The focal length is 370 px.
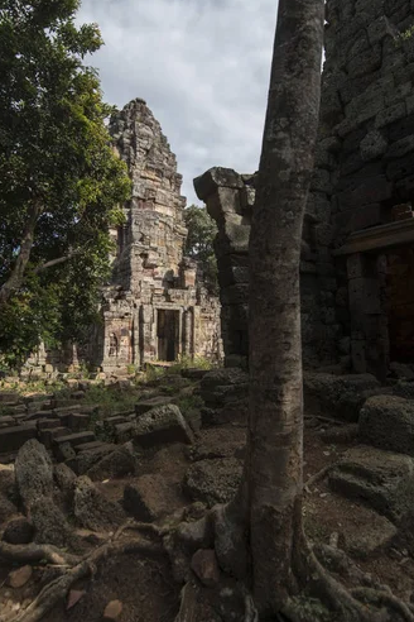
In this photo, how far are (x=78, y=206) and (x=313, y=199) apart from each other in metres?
4.92

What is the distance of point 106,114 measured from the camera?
26.7 feet

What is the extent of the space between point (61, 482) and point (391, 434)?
3308 millimetres

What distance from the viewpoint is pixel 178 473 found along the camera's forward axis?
4.24 metres

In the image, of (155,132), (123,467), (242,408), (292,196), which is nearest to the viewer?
(292,196)

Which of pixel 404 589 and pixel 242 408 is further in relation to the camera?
pixel 242 408

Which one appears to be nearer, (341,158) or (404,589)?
(404,589)

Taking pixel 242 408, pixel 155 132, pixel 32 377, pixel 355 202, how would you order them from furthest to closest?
pixel 155 132
pixel 32 377
pixel 355 202
pixel 242 408

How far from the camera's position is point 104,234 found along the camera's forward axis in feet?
27.9

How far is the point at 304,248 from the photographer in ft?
21.4

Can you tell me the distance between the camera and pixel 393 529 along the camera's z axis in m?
2.95

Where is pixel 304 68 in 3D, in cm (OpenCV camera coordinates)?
(63, -156, 226)

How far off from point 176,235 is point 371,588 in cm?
2164

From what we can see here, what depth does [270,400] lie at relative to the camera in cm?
237

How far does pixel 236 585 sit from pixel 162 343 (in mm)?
17852

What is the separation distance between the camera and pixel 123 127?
2192cm

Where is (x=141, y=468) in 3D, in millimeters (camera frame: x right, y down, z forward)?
(-752, 1801, 4407)

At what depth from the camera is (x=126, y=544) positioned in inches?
116

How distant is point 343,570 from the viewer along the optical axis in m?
2.56

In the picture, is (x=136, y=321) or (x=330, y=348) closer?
(x=330, y=348)

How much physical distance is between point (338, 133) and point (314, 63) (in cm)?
510

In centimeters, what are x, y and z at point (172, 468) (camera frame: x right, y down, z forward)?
(-40, 177, 434)

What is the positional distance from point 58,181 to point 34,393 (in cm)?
718
